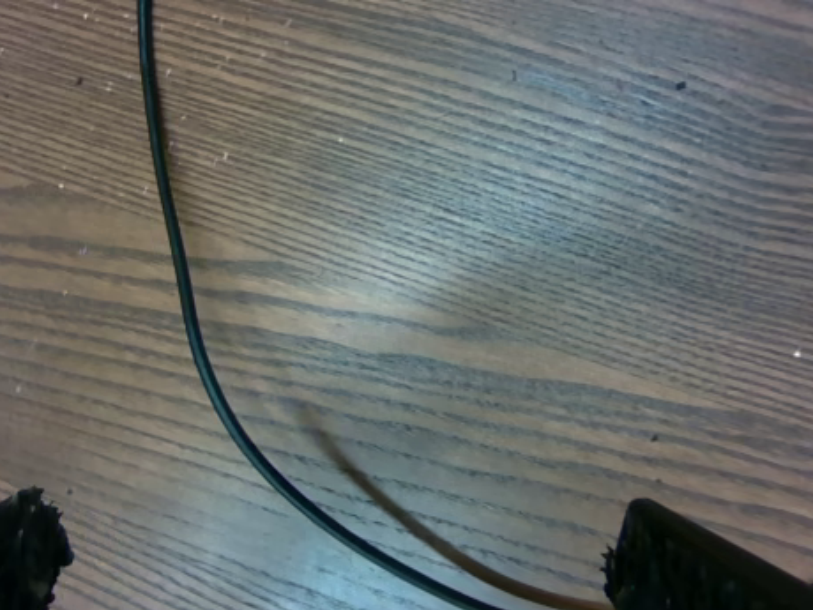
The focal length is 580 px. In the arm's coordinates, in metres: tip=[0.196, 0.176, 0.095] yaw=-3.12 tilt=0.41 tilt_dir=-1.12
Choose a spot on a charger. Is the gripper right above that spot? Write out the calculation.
Charger: pixel (186, 303)
Spot straight below the gripper: (399, 400)
Error right in the picture ≈ -0.077 m
Error up in the picture ≈ 0.033 m
Picture right, in the arm's axes = (cos(yaw), sin(yaw)) = (cos(-3.12), sin(-3.12)) = (-1.000, -0.022)
Picture up, in the arm's axes = (-sin(yaw), cos(yaw)) = (0.022, -1.000)
Move = error right × picture right + error up × picture up = -0.077 × (-1.000, -0.022) + 0.033 × (0.022, -1.000) = (0.078, -0.031) m
New position = tip + move = (0.196, 0.176) + (0.078, -0.031) = (0.274, 0.145) m
Length of the move = √(0.078² + (-0.031)²) = 0.084 m
Lined up (within 0.02 m)? 0.084 ≥ 0.02, so no
